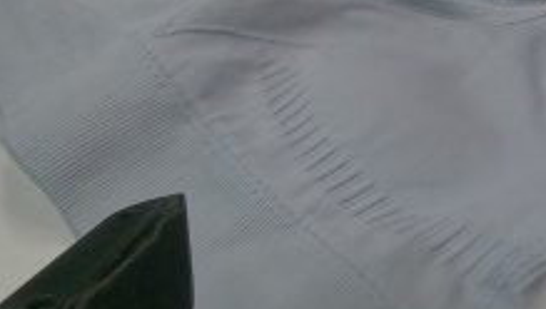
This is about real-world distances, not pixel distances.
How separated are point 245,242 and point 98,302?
10.4 centimetres

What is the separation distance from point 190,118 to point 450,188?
94 mm

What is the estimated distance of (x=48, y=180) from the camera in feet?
0.658

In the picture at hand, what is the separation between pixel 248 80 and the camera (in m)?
0.217

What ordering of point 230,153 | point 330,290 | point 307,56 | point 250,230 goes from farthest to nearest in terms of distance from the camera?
point 307,56 → point 230,153 → point 250,230 → point 330,290

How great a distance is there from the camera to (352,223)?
171 mm

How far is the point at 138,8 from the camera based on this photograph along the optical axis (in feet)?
0.837

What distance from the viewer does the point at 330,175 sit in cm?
18.7

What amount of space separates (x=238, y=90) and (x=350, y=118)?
44 mm

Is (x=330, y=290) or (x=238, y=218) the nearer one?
(x=330, y=290)

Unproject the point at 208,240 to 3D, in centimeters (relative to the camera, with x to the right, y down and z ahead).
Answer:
(-2.0, 2.7, 17.4)

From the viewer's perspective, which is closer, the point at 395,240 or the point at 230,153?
the point at 395,240

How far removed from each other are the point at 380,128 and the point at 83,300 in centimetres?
15.1

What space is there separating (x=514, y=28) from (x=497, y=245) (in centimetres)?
14.7

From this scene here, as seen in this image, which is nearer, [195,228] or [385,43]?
[195,228]

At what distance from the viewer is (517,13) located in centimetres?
26.9

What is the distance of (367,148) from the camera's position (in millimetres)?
194

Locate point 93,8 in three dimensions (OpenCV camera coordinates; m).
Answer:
(-0.080, -0.066, 0.270)

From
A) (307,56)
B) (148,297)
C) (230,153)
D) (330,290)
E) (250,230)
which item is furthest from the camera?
(307,56)

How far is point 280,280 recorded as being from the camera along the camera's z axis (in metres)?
0.158

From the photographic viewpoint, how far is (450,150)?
0.190 metres

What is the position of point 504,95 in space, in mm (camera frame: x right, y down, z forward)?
(95, -25, 214)

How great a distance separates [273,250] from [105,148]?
7.2 cm
